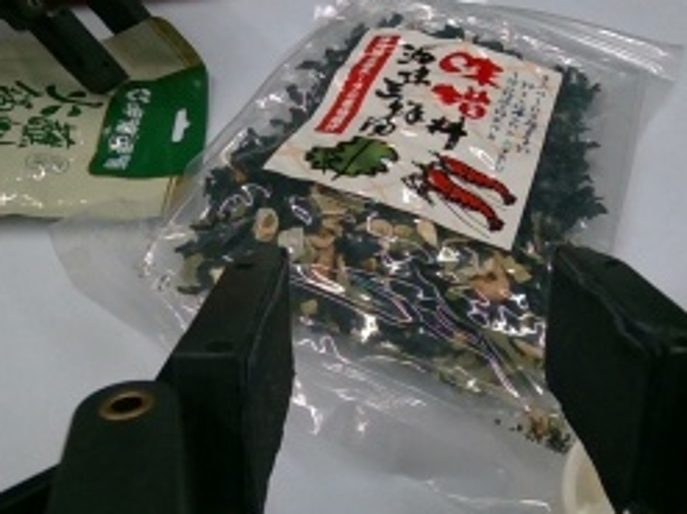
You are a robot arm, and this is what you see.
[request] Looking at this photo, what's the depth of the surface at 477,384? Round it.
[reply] about 19 cm
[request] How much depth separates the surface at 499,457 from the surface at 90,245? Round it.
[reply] about 6 cm
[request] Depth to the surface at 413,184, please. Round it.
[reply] about 23 cm
